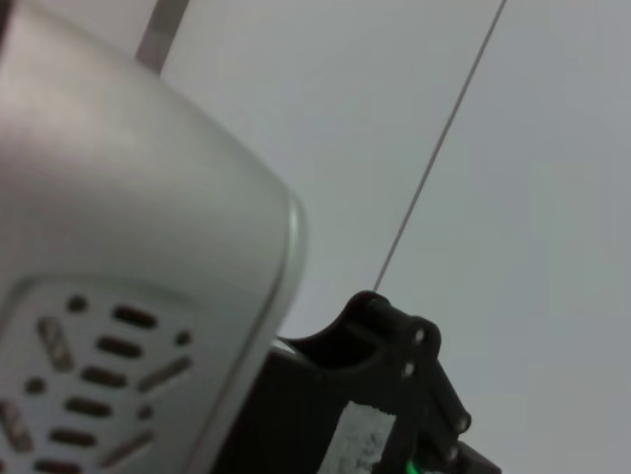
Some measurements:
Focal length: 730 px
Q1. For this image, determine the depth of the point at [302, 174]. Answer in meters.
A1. about 0.669 meters

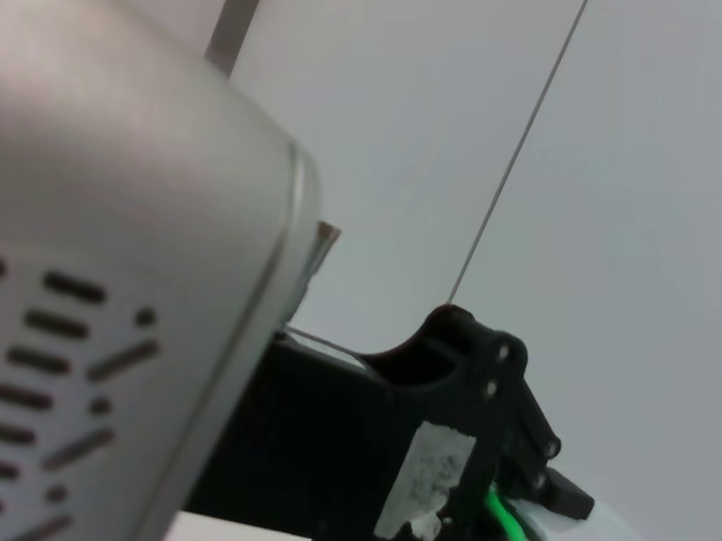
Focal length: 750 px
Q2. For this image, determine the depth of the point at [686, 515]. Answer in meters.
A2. about 0.413 meters

